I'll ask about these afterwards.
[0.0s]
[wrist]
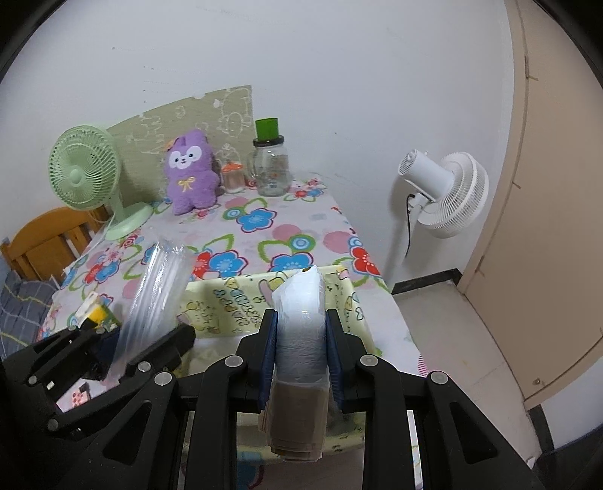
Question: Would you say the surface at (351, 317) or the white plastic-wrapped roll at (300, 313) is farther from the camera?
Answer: The surface at (351, 317).

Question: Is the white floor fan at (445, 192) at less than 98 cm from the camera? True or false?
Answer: True.

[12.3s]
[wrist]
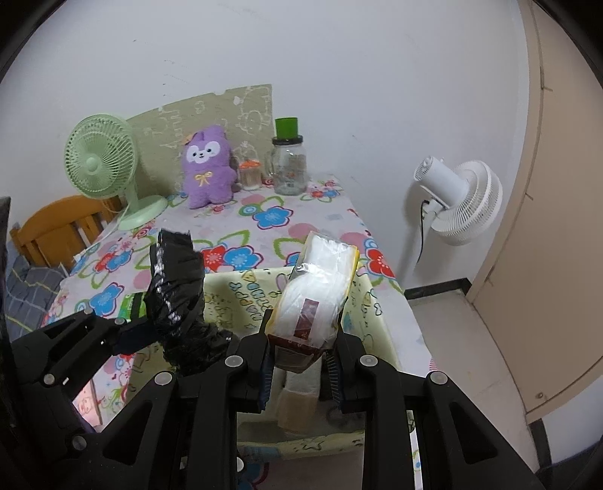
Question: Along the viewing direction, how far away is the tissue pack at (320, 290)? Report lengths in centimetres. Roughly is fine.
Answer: Around 8 cm.

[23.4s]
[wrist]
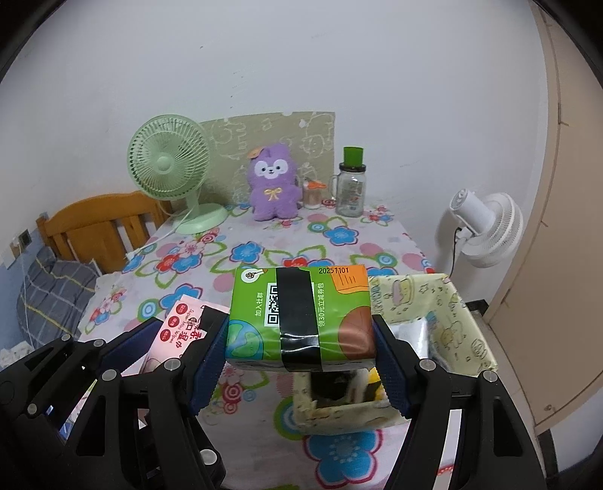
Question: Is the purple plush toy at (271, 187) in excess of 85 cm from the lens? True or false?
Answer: False.

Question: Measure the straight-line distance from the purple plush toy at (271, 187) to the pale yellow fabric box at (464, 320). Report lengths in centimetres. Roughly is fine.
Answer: Around 52 cm.

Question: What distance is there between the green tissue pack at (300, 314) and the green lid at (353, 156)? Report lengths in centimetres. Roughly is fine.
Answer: Around 53 cm.

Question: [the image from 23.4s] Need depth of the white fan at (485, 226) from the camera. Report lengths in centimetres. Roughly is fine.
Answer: Around 58 cm.

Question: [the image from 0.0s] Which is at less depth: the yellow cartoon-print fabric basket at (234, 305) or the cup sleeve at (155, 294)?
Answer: The cup sleeve.

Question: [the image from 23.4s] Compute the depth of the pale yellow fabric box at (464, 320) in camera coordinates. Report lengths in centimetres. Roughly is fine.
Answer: Around 21 cm.

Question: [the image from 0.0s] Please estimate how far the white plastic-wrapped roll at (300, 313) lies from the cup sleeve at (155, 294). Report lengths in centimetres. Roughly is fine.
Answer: Around 8 cm.

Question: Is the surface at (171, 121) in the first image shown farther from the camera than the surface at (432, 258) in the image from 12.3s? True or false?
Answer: False.

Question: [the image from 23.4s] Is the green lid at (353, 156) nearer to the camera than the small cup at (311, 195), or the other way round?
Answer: The green lid.

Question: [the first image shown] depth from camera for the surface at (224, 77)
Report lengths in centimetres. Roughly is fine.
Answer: Around 44 cm.

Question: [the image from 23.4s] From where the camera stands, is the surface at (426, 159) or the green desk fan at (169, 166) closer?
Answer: The green desk fan at (169, 166).

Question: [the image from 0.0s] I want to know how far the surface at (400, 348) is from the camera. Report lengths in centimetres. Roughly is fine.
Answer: Around 24 cm.

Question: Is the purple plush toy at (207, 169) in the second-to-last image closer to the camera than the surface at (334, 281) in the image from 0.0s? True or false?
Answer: False.

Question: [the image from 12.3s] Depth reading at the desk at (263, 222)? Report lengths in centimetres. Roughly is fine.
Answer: Around 46 cm.

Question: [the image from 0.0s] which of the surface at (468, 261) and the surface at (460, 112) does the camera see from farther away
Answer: The surface at (468, 261).

